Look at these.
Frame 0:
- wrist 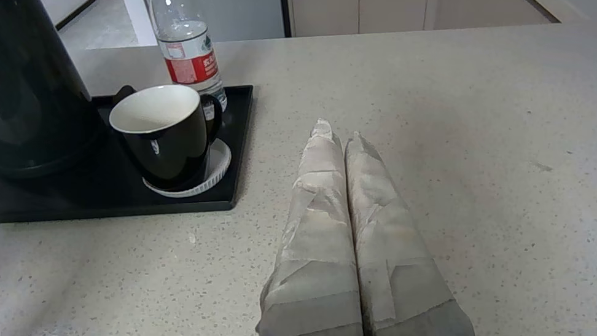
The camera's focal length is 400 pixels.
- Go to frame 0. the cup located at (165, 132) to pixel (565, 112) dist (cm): 50
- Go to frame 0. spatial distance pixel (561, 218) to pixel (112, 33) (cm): 284
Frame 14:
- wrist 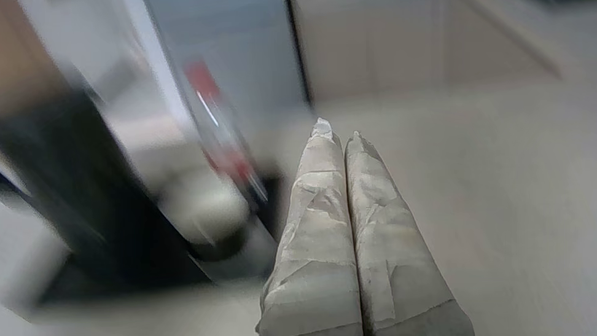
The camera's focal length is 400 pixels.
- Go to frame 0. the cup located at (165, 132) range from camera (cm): 38
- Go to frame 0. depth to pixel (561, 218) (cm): 39
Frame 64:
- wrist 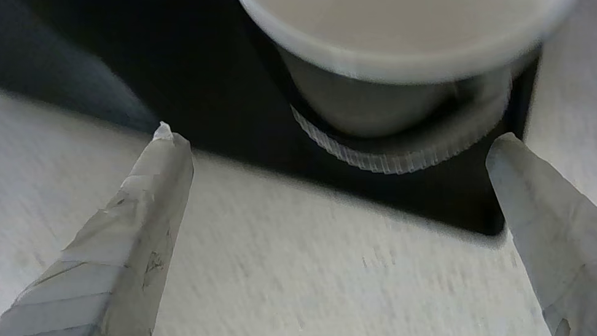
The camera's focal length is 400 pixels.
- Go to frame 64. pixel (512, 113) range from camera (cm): 18
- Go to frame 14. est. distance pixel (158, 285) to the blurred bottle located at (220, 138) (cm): 21
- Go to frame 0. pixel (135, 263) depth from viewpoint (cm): 39
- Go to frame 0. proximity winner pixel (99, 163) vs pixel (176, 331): pixel (176, 331)
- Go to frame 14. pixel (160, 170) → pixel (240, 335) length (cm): 39
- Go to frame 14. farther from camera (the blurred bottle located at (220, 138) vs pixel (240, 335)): blurred bottle located at (220, 138)
